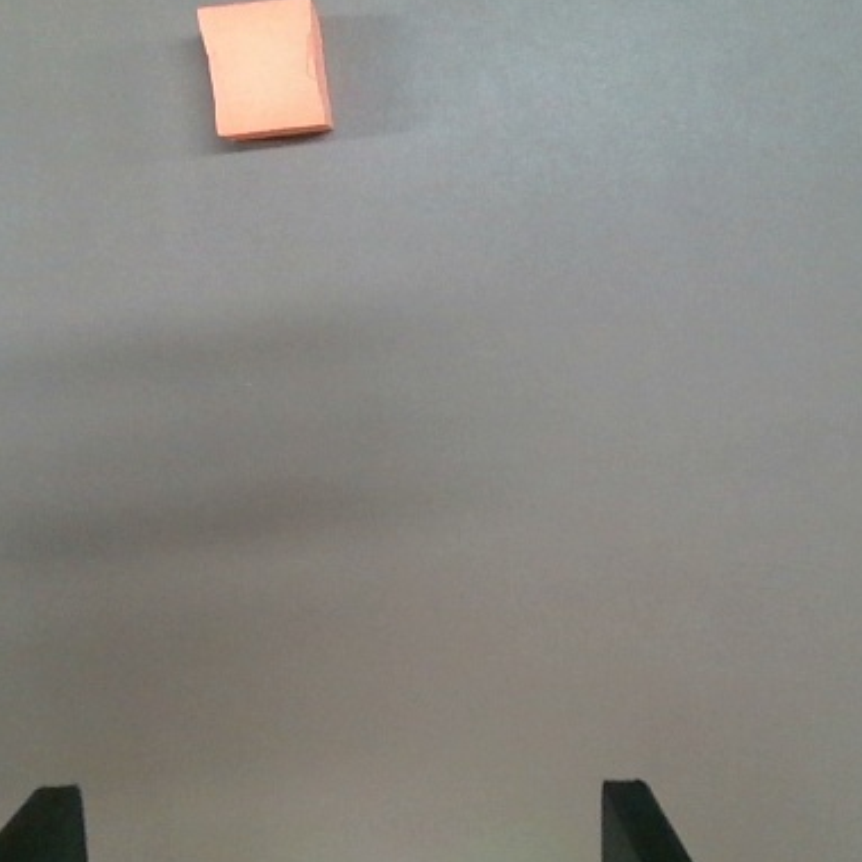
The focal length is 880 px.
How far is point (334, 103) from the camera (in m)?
0.511
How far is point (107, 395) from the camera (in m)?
0.563
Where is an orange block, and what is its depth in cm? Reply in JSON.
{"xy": [264, 66], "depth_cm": 45.6}
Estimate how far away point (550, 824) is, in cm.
65.6
